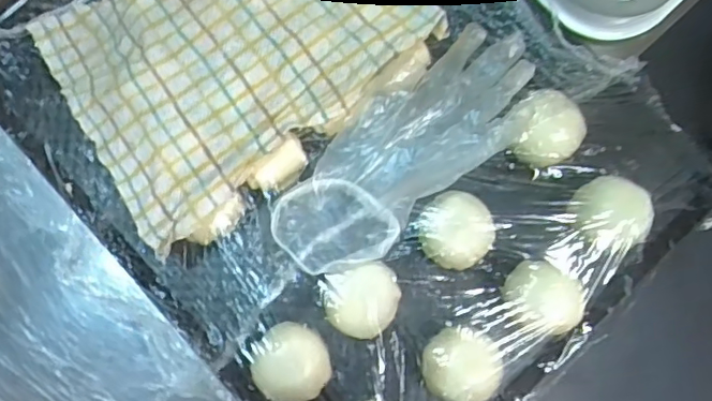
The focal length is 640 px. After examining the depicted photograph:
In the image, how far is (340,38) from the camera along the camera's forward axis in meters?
0.44

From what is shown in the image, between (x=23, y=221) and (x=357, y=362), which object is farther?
(x=23, y=221)

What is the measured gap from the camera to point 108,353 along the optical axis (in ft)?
1.44

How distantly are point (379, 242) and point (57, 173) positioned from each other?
0.23 metres

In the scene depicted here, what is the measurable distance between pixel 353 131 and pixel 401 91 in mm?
41

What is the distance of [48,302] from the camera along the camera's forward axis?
442 mm

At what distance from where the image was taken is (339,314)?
1.308 ft

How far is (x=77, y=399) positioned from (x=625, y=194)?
15.49 inches

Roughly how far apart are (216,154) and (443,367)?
7.97 inches

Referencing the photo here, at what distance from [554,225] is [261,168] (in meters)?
0.20

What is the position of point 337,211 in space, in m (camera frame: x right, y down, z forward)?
(-0.012, 0.007, 0.414)

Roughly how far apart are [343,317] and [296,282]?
37mm

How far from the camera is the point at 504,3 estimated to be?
461 millimetres

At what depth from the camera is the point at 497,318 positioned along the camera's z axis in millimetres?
400

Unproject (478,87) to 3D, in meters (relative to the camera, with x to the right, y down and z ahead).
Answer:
(0.082, -0.076, 0.426)

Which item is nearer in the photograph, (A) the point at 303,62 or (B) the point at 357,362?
(B) the point at 357,362

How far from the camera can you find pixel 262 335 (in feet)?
1.32

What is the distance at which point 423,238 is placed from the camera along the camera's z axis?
1.362 feet

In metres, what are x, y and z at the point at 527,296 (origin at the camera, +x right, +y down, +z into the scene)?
(0.109, 0.061, 0.404)

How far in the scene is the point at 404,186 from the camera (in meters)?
0.41
